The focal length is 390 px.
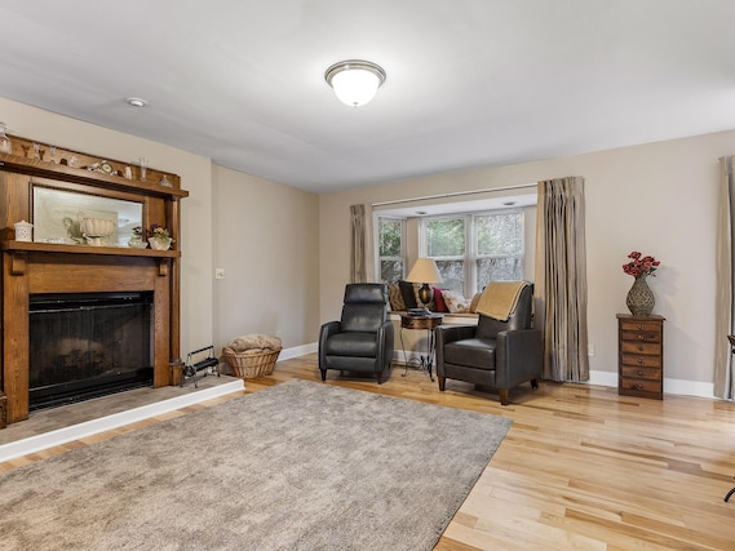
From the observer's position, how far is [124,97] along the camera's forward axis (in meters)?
2.74

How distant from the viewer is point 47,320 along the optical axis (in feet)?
9.75

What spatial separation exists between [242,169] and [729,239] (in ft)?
16.1

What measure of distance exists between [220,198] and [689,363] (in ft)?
16.6

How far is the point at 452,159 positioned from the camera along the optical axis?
4261mm

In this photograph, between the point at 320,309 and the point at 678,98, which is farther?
the point at 320,309

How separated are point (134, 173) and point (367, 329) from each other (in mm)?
2821

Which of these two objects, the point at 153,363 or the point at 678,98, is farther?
the point at 153,363

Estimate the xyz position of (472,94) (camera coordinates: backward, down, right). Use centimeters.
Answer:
(-275, -128, 74)

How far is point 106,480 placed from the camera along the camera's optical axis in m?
2.07

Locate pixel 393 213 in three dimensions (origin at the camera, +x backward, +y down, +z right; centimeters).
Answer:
(-564, -90, 37)

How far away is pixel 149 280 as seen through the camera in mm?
3537

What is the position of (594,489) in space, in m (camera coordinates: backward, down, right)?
(-2.01, 1.10, 1.17)

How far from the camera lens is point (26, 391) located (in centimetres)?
275

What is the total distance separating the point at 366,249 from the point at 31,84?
148 inches

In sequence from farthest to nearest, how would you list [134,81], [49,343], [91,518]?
[49,343]
[134,81]
[91,518]

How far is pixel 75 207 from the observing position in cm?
309

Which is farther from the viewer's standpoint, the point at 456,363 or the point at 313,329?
the point at 313,329

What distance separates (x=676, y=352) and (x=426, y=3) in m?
3.80

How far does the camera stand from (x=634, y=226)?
3870 millimetres

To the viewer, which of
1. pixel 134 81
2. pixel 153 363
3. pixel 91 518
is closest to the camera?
pixel 91 518

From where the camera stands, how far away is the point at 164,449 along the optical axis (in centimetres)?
246

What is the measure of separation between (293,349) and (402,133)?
3362 millimetres
